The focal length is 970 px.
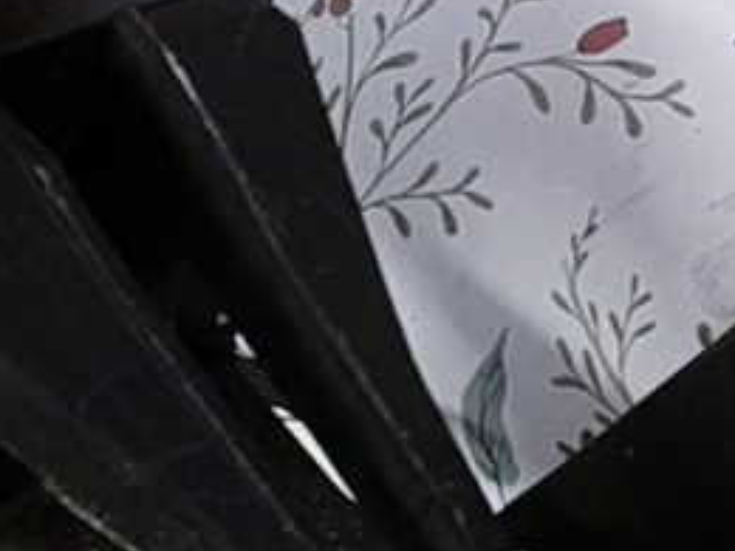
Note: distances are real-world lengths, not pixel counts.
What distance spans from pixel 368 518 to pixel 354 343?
0.017 metres

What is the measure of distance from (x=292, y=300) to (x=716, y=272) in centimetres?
9.0

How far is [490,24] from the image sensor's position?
0.671ft

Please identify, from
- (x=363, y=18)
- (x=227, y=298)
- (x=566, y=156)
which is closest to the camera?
(x=227, y=298)

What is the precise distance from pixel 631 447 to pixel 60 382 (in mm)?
77

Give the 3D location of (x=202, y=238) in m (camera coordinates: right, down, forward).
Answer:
(-0.016, -0.004, 0.095)

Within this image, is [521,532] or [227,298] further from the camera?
[521,532]

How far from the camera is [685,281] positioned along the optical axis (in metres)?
0.157

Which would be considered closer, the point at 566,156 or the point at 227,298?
the point at 227,298

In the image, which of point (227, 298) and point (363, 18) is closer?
point (227, 298)

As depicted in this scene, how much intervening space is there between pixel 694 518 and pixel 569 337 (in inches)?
2.35

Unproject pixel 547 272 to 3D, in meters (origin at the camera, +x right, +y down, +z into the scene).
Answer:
(0.033, -0.001, 0.175)

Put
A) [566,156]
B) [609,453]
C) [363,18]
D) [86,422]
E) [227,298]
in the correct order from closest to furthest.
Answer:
[86,422], [227,298], [609,453], [566,156], [363,18]

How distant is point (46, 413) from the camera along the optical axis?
0.075 m

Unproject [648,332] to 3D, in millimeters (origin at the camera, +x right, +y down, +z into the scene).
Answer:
(48, 10, 158)

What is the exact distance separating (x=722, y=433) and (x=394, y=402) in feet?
0.156

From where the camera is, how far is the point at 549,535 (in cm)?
12.5

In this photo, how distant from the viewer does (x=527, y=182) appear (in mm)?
184

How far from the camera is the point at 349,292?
9.4 centimetres

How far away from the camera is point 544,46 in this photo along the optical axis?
0.193 m

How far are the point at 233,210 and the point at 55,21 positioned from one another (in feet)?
0.089

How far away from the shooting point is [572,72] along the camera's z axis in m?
0.187

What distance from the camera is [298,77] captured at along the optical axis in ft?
0.339
